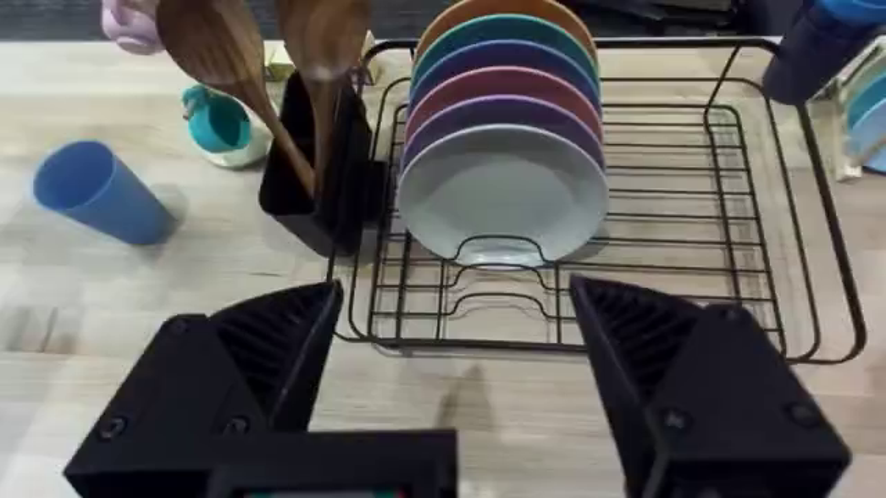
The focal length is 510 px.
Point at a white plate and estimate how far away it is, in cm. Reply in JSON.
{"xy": [503, 180], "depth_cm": 42.4}
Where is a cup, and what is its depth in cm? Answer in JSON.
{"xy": [72, 174], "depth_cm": 48.7}
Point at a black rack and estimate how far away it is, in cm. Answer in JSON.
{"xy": [721, 205], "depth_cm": 50.9}
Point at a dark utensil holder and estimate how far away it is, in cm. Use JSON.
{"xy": [324, 222], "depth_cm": 41.0}
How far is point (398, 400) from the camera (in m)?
0.456
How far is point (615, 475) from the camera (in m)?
0.421
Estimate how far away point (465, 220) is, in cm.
46.3
